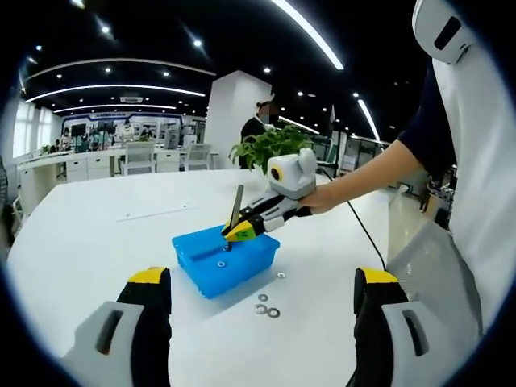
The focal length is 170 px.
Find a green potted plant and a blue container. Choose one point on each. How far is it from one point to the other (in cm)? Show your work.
Green potted plant: at (285, 141), depth ≈ 73.9 cm
Blue container: at (212, 264), depth ≈ 28.9 cm
Offset across the image ≈ 41.8 cm
Depth offset = 73.9 - 28.9 = 45.0 cm
Straight-line distance = sqrt(offset across the image^2 + depth offset^2) = sqrt(41.8^2 + 45.0^2) = 61.4 cm
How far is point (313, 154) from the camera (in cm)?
26.2
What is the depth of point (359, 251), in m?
0.383
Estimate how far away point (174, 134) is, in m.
2.943
